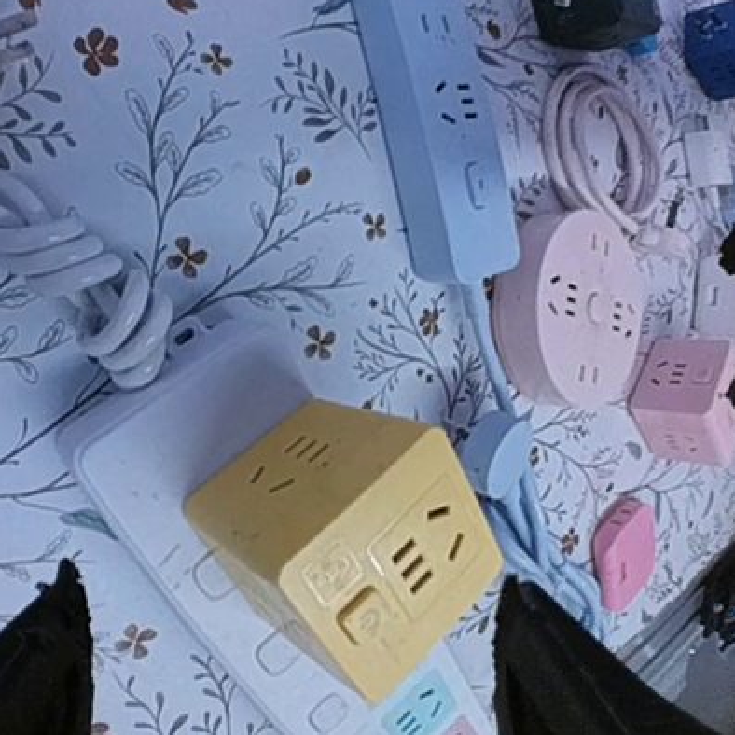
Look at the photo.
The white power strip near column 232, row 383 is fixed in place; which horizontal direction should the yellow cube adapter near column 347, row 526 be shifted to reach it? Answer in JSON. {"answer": "left"}
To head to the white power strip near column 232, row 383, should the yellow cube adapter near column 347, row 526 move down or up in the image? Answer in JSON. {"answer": "up"}
